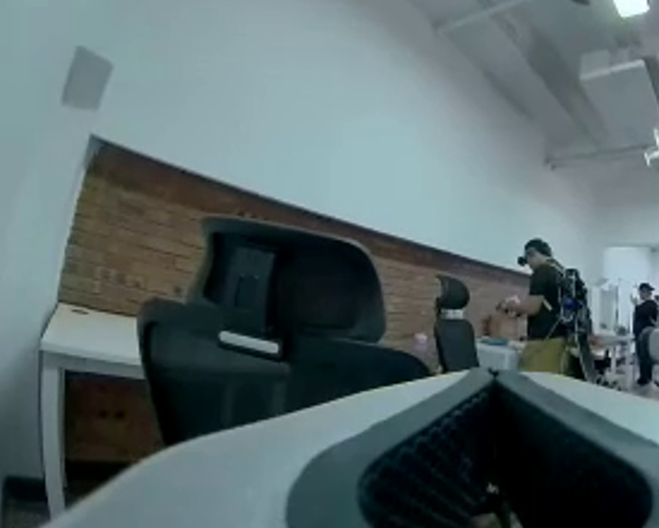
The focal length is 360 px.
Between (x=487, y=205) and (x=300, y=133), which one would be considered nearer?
(x=300, y=133)

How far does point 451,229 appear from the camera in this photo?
273.2 centimetres

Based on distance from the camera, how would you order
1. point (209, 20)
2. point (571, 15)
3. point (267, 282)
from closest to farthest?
point (267, 282) < point (209, 20) < point (571, 15)

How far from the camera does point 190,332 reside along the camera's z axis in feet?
2.041

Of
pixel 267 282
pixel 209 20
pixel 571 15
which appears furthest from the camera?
pixel 571 15

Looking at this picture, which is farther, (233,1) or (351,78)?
(351,78)

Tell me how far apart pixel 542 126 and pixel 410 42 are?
209.3 cm

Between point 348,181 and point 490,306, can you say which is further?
point 490,306

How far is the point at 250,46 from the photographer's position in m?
1.778

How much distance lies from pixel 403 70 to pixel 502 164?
144.5 cm

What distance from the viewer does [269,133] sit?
6.236ft

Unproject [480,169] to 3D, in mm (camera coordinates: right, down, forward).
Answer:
(1284, -827, 2910)

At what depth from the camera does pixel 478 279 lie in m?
3.057

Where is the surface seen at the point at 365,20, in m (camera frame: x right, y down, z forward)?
(0.123, -1.593, 2.121)

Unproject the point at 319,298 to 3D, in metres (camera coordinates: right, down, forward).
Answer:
(-0.016, 0.054, 0.598)

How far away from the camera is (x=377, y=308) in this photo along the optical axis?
594 mm

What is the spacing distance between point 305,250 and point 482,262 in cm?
276.2

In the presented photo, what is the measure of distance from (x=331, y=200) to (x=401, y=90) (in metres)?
0.980

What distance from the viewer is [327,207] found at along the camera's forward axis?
83.61 inches

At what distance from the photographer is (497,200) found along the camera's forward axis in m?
3.077

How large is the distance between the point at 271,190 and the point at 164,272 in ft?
2.104

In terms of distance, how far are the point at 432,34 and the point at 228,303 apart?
2826 mm

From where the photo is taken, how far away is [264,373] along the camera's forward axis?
1.931 feet
